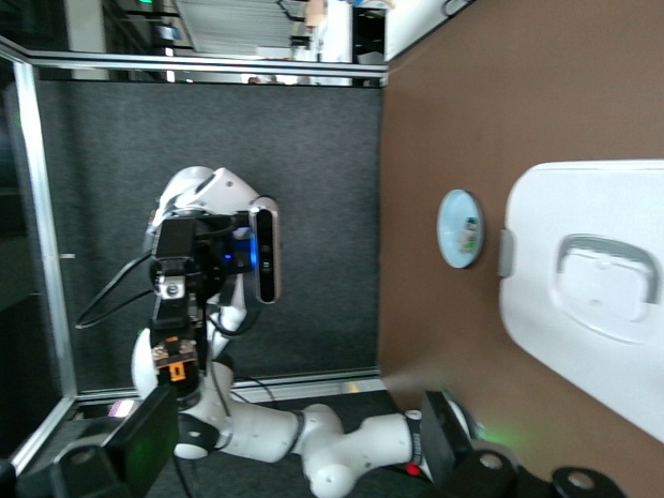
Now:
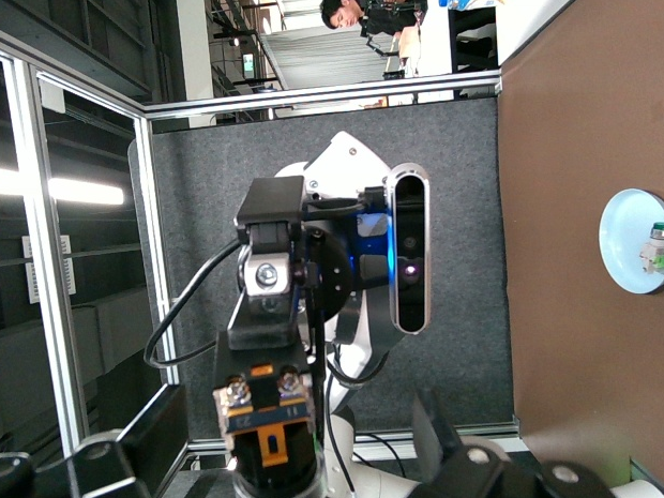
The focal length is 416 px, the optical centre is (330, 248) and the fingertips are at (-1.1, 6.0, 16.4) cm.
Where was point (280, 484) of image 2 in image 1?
[180, 389]
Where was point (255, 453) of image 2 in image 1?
[168, 375]
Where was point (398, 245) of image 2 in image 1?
[259, 249]
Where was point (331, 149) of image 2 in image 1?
[215, 182]
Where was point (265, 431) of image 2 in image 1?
[173, 365]
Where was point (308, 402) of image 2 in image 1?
[194, 351]
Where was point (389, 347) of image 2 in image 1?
[258, 309]
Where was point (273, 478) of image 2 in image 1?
[177, 386]
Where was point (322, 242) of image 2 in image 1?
[207, 252]
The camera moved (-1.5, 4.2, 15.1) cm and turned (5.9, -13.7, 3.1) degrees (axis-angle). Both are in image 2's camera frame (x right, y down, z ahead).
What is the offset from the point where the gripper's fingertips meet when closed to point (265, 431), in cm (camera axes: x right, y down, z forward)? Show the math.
Same point in image 1: (173, 365)
Lens distortion: too large to triangulate
Estimated depth: about 15.0 cm
Right of the camera = (x - centre x) * depth / focal length = (265 - 330) * 15.0 / 416 = -2.3 cm
Down from the camera = (y - centre y) * depth / focal length = (431 - 248) * 15.0 / 416 = 6.6 cm
From the fingertips = (right, down, depth) - fingertips = (-2.3, 6.6, 15.0) - (-1.1, 6.0, 16.4) = (-1.2, 0.6, -1.4) cm
Would closing now pinch that exact spot? yes
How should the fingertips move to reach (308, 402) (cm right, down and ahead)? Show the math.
Same point in image 1: (194, 351)
Lens distortion: too large to triangulate
Estimated depth: about 15.3 cm
Right of the camera = (x - centre x) * depth / focal length = (308 - 330) * 15.3 / 416 = -0.8 cm
Down from the camera = (y - centre y) * depth / focal length = (402 - 248) * 15.3 / 416 = 5.7 cm
From the fingertips = (right, down, depth) - fingertips = (-0.8, 5.7, 15.3) - (-1.1, 6.0, 16.4) = (0.3, -0.3, -1.1) cm
Would closing now pinch that exact spot? yes
